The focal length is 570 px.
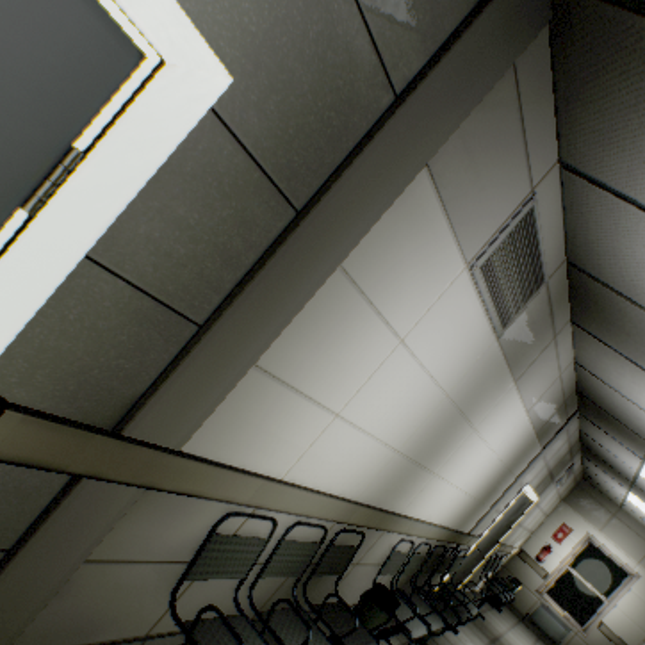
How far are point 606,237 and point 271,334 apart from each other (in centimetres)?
204

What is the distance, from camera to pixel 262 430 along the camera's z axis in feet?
8.21

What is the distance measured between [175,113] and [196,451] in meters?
1.29

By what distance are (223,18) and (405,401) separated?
229cm

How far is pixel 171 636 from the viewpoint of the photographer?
2990 millimetres

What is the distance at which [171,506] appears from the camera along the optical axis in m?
2.38

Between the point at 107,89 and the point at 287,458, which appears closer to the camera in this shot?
the point at 107,89

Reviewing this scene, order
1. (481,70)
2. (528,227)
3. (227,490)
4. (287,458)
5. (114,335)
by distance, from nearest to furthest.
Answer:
(114,335) < (481,70) < (227,490) < (287,458) < (528,227)

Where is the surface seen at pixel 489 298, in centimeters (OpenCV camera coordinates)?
(96, -13, 322)

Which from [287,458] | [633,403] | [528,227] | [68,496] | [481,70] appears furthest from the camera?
[633,403]

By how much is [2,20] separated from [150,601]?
2.40m

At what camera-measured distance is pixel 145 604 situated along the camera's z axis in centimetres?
267

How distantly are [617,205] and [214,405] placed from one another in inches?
83.8

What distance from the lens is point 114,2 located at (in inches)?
51.5

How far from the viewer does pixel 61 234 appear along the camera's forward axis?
1.46 m

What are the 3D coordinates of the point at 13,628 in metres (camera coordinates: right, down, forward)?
(-1.13, 1.13, 2.09)

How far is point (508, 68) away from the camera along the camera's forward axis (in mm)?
2189

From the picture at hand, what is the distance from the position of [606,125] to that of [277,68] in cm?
150

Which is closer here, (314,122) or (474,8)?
(314,122)

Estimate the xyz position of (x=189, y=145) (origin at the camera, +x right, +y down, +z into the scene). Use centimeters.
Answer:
(-32, -43, 158)

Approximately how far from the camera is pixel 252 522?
291cm

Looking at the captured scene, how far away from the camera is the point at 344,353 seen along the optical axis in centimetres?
259

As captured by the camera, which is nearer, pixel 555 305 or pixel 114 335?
pixel 114 335
